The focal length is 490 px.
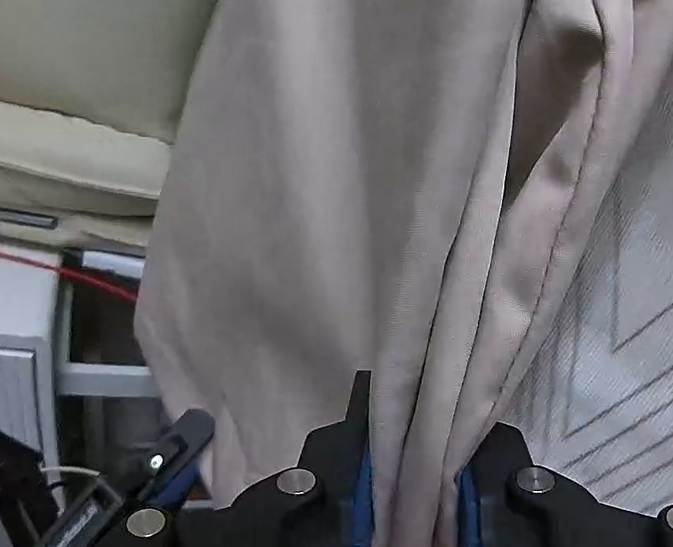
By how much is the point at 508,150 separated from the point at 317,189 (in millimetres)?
63

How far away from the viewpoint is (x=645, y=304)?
7.9 cm

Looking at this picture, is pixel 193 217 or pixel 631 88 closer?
pixel 631 88

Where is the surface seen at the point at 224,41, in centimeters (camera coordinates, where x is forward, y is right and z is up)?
(20.0, -5.3, 10.2)

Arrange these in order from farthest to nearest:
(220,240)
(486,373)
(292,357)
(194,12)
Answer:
1. (194,12)
2. (220,240)
3. (292,357)
4. (486,373)

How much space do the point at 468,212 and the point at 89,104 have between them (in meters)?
0.461

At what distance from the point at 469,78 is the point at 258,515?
0.262 ft

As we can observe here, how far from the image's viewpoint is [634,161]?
8.4cm

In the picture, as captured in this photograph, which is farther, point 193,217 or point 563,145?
point 193,217

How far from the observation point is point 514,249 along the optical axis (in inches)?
3.04

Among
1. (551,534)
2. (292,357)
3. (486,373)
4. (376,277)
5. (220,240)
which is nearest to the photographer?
(551,534)

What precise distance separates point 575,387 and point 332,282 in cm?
6.4

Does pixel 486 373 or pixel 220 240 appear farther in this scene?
pixel 220 240

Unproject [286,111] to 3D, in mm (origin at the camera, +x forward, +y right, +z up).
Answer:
(145, -16, 49)

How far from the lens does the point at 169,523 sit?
6.7cm

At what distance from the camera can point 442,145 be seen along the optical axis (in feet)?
0.273

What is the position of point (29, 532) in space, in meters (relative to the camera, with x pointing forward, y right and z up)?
(0.189, -0.162, -0.129)

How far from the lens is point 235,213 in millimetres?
178

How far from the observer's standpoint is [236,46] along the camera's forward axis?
0.607 feet

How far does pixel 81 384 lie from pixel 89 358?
0.087ft

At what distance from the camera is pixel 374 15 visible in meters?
0.116

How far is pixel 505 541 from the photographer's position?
6.2cm

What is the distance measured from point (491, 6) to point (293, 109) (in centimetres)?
7.8
